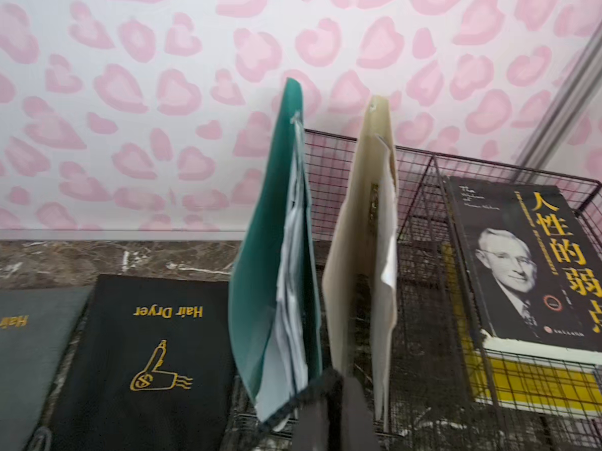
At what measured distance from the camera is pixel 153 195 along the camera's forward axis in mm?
584

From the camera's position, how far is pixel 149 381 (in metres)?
0.45

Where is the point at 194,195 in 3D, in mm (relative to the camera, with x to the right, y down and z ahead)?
(-177, -50, 589)

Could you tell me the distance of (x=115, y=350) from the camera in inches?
18.32

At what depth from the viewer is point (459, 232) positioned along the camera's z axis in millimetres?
356

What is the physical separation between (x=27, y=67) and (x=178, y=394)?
0.42 m

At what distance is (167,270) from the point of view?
22.33 inches

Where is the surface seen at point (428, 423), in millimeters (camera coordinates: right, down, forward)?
(168, 238, 440)

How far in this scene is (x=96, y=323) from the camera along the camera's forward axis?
0.48m

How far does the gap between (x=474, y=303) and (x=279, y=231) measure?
0.19m

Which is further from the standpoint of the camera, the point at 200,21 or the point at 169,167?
the point at 169,167

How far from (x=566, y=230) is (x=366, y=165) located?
253 millimetres

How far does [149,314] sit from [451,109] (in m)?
0.52

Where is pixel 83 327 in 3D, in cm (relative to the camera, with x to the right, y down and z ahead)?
(-28.0, 12.3, 47.4)

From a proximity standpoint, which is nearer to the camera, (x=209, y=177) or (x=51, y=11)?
(x=51, y=11)

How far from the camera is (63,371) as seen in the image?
46.1 centimetres

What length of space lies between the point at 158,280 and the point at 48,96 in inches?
10.56

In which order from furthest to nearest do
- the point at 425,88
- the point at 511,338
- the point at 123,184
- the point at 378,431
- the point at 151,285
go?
1. the point at 123,184
2. the point at 151,285
3. the point at 425,88
4. the point at 378,431
5. the point at 511,338

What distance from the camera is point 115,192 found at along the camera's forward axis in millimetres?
575

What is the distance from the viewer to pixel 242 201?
1.981 ft

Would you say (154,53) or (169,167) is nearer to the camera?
(154,53)

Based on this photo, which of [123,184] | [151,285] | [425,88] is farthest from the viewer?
[123,184]

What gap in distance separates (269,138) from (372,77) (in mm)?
172
